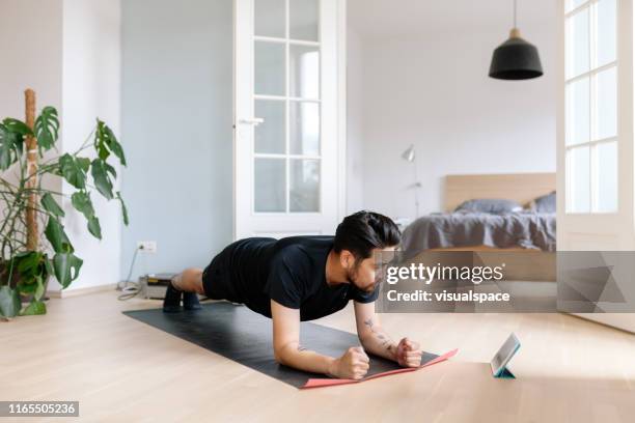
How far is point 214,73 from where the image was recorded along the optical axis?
180 inches

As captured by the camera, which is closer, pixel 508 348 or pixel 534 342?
pixel 508 348

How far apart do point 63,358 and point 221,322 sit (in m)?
0.89

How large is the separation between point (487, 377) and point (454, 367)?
156 mm

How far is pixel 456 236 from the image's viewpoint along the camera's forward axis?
507 cm

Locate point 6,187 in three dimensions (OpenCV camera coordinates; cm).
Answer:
(-203, -16, 389)

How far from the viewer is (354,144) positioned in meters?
7.35

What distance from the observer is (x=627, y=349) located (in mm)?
2559

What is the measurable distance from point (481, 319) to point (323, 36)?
217cm

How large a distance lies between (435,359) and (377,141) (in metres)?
5.84

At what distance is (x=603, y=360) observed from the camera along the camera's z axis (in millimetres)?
2357

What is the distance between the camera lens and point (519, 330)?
3021 millimetres

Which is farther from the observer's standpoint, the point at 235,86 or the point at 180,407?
the point at 235,86

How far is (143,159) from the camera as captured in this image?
15.1ft

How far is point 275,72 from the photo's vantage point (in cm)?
410

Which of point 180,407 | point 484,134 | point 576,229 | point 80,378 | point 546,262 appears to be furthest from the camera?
point 484,134

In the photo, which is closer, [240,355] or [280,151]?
[240,355]

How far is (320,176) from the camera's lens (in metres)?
4.14

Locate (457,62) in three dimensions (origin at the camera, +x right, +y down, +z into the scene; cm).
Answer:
(177, -189, 758)

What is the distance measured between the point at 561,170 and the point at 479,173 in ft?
12.8

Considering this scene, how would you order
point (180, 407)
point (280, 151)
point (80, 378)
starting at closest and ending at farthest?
1. point (180, 407)
2. point (80, 378)
3. point (280, 151)

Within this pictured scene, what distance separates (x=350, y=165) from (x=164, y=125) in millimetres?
3077

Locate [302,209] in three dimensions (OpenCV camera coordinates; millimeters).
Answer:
(-104, -11, 4133)
